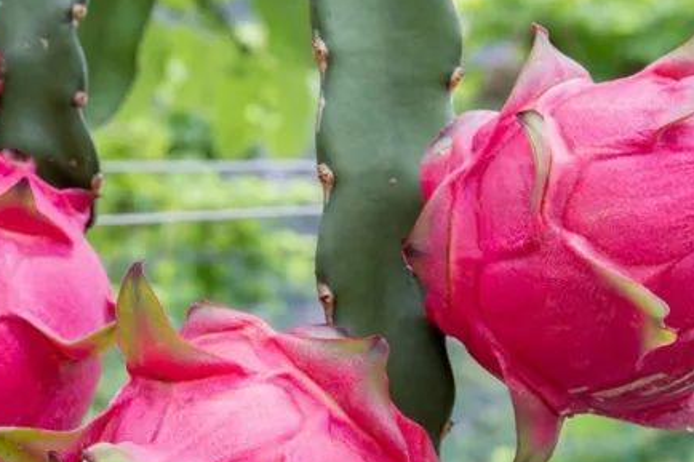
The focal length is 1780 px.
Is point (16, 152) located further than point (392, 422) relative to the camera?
Yes

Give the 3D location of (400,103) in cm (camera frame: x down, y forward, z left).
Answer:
(-4, 57, -2)

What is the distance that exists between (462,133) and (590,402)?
9cm

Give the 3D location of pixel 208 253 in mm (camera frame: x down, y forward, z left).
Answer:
(35, 2783, 216)

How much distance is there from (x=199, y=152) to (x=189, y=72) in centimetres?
327

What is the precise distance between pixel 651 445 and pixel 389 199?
2.91 meters

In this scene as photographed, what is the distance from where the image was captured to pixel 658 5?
586 cm

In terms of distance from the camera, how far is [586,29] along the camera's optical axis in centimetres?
579

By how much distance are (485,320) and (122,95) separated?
43cm

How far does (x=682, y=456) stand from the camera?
2.93m

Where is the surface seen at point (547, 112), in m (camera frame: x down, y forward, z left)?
(-0.03, 0.48, -0.05)

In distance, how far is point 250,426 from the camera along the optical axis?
1.41ft

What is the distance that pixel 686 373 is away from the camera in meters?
0.47

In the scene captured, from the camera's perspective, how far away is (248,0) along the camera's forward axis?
2.11 meters

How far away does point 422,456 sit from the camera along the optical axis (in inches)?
18.6

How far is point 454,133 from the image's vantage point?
530 mm

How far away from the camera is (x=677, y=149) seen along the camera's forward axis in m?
0.47

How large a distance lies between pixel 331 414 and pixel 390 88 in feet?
0.53

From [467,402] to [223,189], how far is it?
164 cm

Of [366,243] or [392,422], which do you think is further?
[366,243]
